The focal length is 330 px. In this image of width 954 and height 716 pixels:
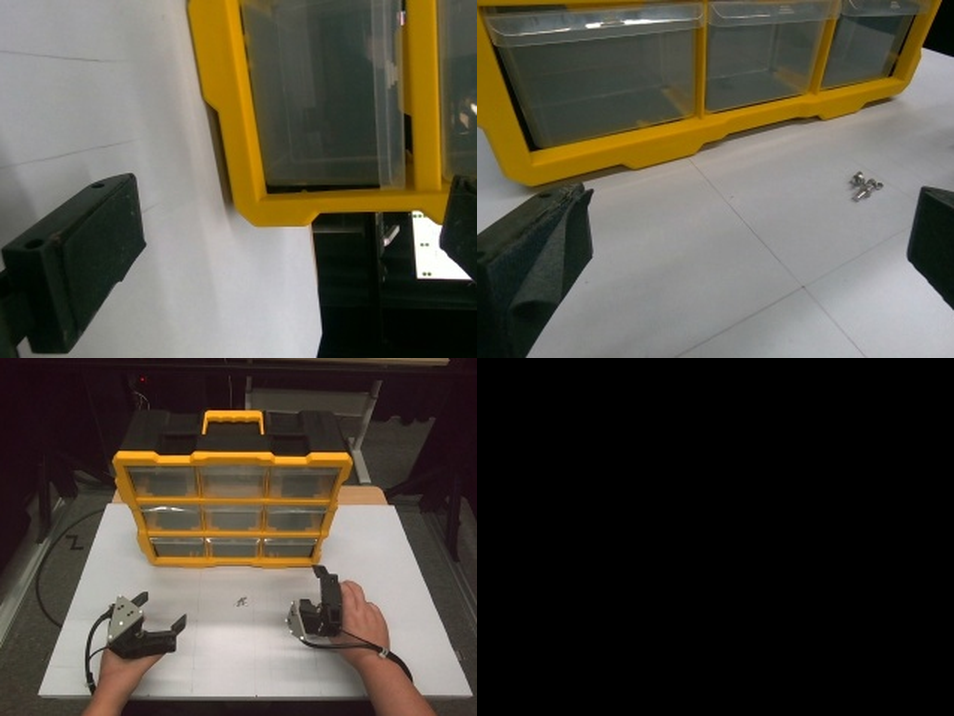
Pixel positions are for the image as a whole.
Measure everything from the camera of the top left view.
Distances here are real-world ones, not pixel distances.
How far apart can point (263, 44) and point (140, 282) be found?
13.4 centimetres

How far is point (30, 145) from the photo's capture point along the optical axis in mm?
98

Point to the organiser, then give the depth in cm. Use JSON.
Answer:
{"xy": [226, 112], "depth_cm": 17.9}

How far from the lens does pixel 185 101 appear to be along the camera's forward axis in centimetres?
17.0

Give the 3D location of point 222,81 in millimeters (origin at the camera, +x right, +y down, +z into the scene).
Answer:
(-8, -52, 175)

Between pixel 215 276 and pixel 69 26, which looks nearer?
pixel 69 26

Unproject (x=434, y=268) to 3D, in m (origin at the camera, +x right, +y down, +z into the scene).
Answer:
(0.726, 0.335, 1.139)

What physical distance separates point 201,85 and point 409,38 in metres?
0.11

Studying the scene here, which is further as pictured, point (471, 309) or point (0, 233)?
point (471, 309)

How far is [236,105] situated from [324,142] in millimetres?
52

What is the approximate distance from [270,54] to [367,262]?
3.418 ft

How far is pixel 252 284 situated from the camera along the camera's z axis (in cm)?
23.2

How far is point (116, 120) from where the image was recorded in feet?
0.42

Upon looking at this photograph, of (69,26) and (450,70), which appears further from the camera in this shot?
(450,70)

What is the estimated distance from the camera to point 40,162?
10.1 centimetres

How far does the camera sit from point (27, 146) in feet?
0.32

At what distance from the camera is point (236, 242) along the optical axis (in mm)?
212

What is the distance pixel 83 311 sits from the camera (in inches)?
2.58
